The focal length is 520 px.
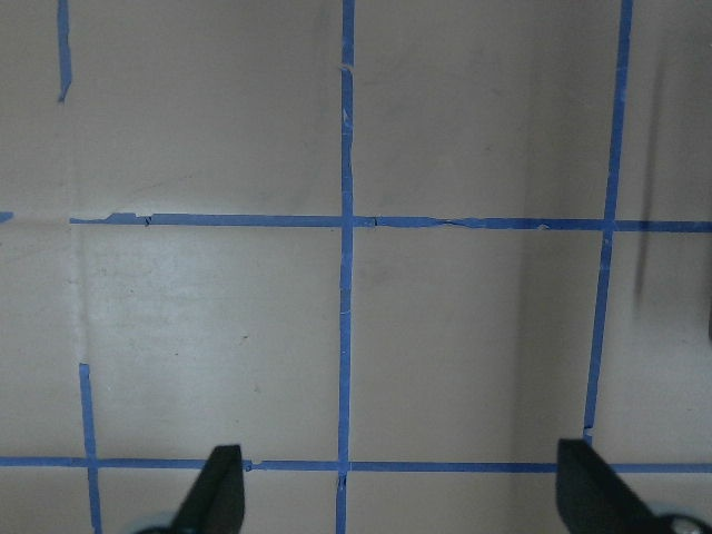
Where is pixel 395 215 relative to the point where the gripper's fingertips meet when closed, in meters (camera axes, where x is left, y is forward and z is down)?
(-0.022, 0.308, -0.104)

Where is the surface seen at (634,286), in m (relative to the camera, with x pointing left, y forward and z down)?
(-0.256, 0.480, 0.018)

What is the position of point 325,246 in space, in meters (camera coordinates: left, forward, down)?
(0.030, 0.472, -0.019)

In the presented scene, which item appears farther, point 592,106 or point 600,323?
point 600,323

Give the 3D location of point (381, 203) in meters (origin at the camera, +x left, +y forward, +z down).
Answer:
(-0.020, 0.466, -0.058)

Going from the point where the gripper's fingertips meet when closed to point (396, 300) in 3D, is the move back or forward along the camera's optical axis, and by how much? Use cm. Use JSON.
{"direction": "forward", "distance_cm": 32.1}

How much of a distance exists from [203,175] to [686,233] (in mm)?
442

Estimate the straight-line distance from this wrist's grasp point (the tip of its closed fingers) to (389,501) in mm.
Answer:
395

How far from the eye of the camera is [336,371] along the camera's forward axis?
1.613 ft

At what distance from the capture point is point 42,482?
20.01 inches

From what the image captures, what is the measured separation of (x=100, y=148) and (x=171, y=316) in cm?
16.2

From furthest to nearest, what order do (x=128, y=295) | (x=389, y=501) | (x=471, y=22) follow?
(x=389, y=501)
(x=128, y=295)
(x=471, y=22)

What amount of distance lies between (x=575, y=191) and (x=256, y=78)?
11.80 inches

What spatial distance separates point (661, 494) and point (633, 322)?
184 mm

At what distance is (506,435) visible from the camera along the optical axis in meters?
0.50

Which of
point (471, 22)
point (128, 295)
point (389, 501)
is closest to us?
point (471, 22)

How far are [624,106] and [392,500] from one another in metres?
0.43

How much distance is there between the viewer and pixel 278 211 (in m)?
0.47

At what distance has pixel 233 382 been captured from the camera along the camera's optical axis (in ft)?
1.62

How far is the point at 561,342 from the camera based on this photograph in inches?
19.22

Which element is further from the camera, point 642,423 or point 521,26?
point 642,423

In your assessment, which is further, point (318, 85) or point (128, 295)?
point (128, 295)

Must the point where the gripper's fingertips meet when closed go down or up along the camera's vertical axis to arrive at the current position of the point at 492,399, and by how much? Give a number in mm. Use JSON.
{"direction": "down", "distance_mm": 70}

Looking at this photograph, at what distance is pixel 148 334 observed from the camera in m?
0.48

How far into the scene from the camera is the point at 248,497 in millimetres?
513

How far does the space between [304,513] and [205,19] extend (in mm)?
469

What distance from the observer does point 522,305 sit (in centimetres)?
48.2
